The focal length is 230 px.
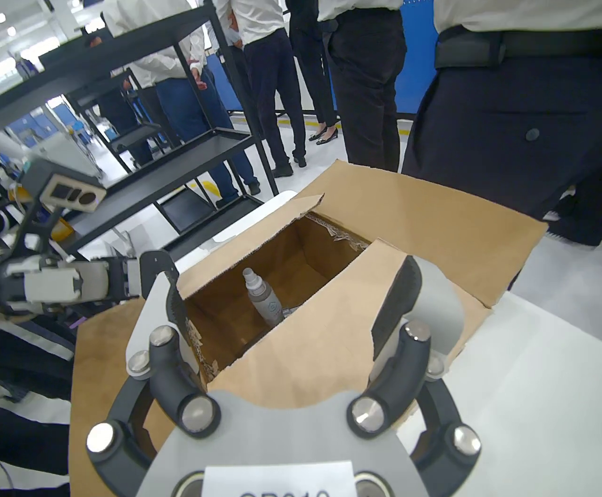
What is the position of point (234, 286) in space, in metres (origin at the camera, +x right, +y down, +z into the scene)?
(-0.114, 0.067, 0.379)

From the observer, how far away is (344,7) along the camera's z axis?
0.635 meters

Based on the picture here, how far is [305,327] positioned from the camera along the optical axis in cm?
20.1

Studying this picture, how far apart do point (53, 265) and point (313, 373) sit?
240 millimetres

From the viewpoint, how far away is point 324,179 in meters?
0.380

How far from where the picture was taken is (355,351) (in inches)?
7.14

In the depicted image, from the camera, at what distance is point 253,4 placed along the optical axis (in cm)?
118.4

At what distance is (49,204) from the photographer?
0.187 m

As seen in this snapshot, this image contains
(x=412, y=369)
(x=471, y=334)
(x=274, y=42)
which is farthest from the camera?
(x=274, y=42)

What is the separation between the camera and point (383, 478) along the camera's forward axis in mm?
45

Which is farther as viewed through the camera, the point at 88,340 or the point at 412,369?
the point at 88,340

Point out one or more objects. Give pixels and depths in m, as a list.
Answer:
- black metal shelf rack [157, 180]: 0.672 m
- small grey spray bottle [263, 297]: 0.323 m

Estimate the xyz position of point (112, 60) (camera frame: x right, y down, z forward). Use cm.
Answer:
(-48.9, -48.9, 52.0)

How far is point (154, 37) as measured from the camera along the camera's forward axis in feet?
1.723

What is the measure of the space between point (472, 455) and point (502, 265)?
21.1cm

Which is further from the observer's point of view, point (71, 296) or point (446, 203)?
point (446, 203)

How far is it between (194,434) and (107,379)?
248 mm

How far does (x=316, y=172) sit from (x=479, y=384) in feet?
5.839
